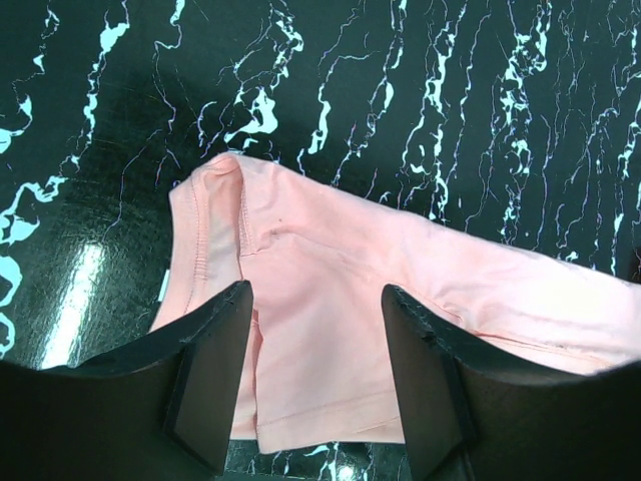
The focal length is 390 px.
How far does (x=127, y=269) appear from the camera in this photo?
0.949 ft

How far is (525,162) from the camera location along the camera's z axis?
44.9 cm

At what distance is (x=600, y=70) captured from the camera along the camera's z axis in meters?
0.51

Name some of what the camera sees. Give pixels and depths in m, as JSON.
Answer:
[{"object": "shirt", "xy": [331, 272], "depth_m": 0.339}]

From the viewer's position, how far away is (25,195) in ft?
0.87

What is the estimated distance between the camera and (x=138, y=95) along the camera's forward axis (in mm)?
296

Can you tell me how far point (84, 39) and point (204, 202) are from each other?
14.5 cm

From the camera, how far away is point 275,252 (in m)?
0.32

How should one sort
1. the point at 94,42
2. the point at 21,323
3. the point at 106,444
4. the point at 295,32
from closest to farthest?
the point at 106,444 → the point at 21,323 → the point at 94,42 → the point at 295,32

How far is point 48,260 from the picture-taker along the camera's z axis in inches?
10.66

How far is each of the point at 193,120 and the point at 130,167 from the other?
0.06 meters

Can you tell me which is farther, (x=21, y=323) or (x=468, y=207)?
(x=468, y=207)

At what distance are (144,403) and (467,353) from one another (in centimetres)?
6.2

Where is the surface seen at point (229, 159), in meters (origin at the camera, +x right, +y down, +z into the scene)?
(-0.072, -0.066, 0.305)

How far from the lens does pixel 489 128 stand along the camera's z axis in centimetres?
42.9

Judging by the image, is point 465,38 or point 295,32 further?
point 465,38

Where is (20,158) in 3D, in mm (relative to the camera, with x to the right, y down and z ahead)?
(-208, -59, 266)

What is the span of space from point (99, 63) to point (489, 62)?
0.39 meters
